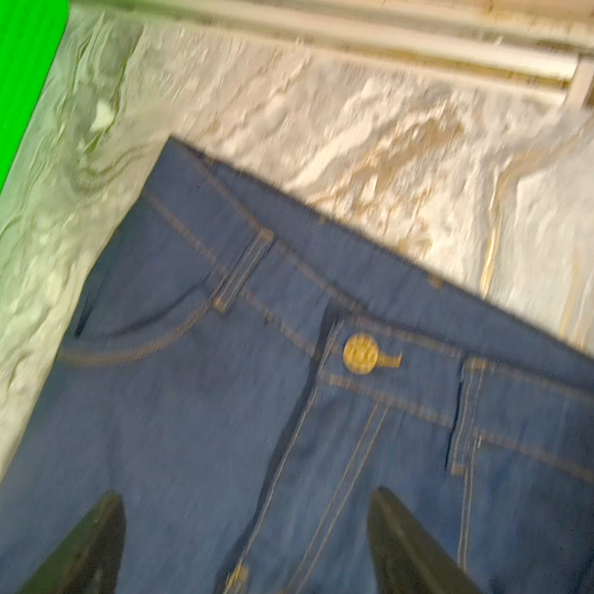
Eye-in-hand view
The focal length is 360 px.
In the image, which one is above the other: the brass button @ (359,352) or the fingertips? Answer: The brass button @ (359,352).
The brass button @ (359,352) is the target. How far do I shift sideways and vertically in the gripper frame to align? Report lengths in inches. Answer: Right 2.8 inches / down 1.6 inches.
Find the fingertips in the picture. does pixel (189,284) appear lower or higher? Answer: Higher.
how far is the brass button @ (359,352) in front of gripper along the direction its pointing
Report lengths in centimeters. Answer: 13.4 centimeters.
